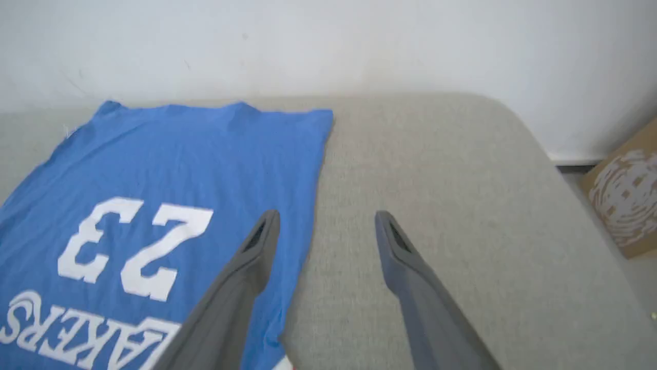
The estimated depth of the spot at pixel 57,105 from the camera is 53.4 centimetres.
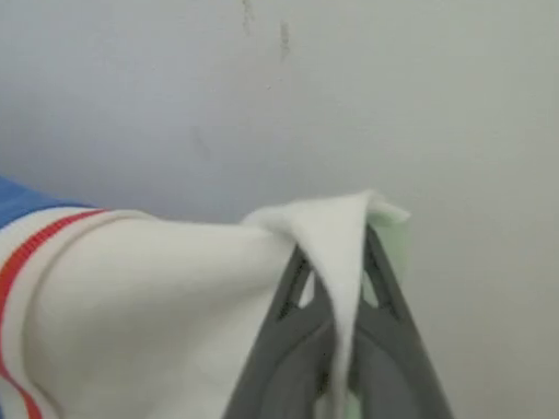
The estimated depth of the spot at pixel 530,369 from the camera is 26.4 centimetres.
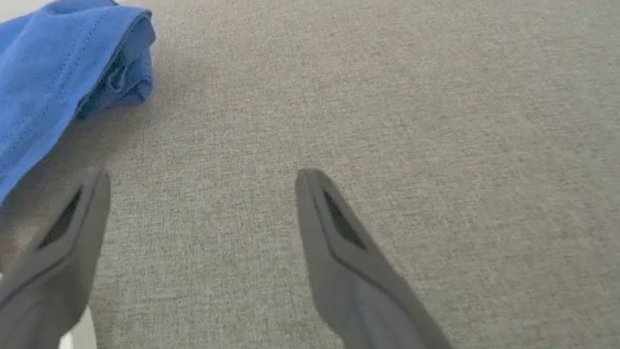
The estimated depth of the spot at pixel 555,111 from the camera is 24.4 centimetres.
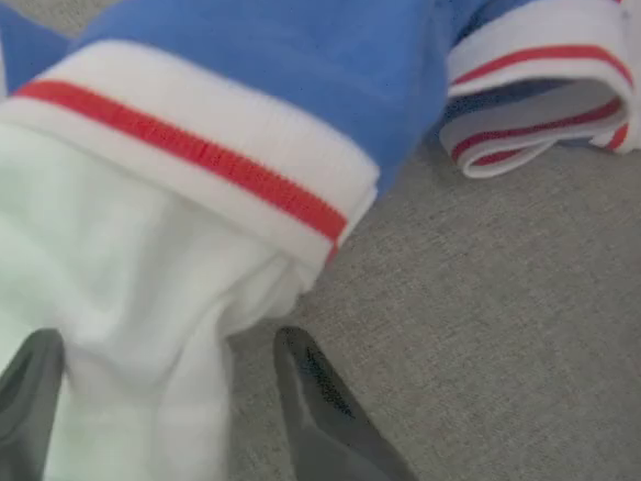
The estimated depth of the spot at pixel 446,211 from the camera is 17.9 centimetres.
